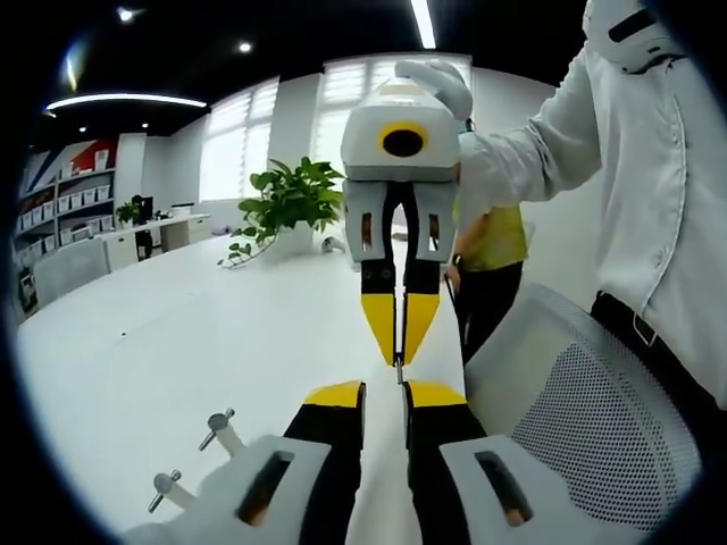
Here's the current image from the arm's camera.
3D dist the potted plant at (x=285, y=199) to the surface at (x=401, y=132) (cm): 70.1
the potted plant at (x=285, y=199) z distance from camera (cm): 70.8
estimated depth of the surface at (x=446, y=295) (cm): 58.6
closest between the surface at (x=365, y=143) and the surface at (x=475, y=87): surface at (x=365, y=143)
